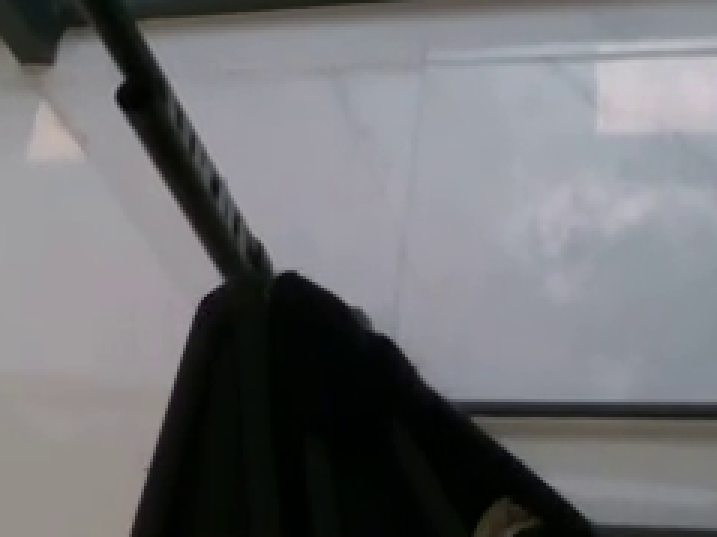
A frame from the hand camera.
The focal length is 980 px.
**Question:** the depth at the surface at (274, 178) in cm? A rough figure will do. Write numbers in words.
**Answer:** one hundred thirty-nine centimetres

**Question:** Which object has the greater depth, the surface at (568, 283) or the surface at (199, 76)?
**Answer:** the surface at (199, 76)

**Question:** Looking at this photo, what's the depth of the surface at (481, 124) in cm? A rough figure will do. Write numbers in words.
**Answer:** one hundred thirty-eight centimetres

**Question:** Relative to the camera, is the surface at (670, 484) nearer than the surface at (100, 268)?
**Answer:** yes

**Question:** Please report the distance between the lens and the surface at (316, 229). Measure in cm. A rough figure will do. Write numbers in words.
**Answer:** one hundred thirty-four centimetres

